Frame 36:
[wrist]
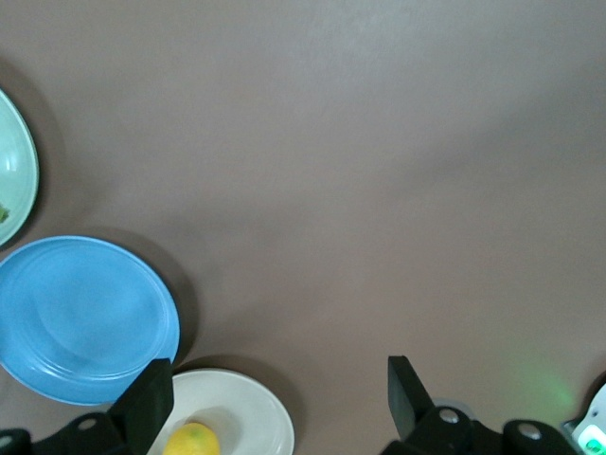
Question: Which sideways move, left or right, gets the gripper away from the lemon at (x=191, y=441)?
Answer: Right.

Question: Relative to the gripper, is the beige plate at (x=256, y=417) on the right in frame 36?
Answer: No.

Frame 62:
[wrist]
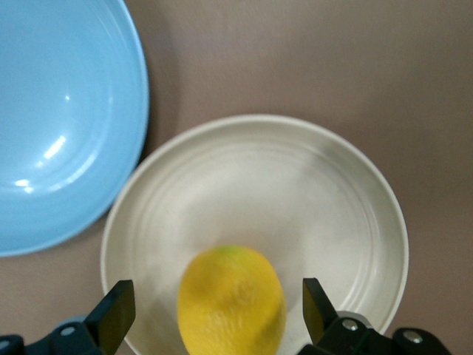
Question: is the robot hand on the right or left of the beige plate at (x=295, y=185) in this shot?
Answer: Left.

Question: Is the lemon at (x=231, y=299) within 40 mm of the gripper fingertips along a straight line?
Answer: Yes.

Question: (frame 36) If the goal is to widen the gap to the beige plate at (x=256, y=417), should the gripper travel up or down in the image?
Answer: Up.

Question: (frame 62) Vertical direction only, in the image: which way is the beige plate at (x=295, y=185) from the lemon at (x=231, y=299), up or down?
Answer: Up.

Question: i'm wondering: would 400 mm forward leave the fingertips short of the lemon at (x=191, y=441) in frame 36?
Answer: No.

